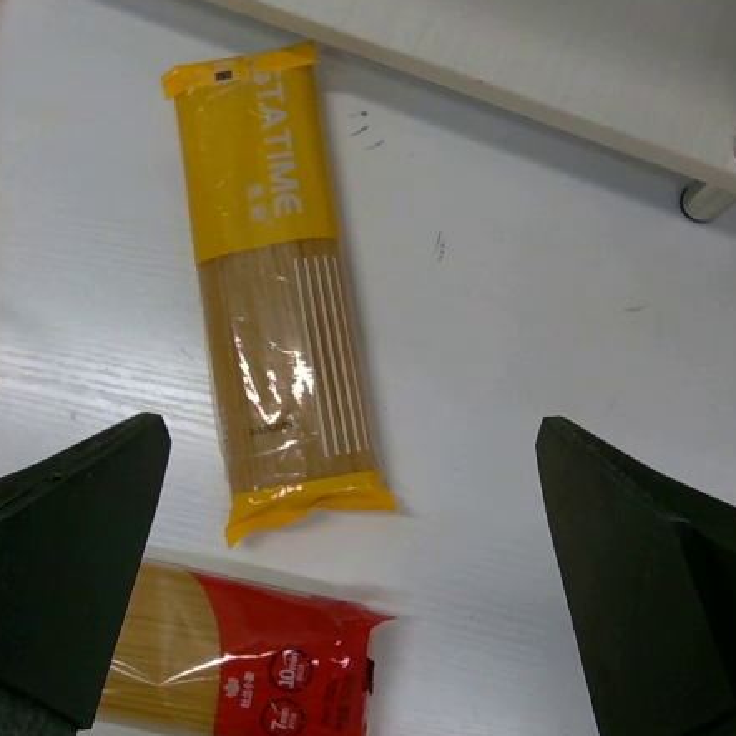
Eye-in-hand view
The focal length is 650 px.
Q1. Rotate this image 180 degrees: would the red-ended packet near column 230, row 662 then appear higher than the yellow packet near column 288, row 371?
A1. yes

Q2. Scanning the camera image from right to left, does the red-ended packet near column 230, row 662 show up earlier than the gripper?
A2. no

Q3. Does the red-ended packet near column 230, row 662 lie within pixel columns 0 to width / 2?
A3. yes

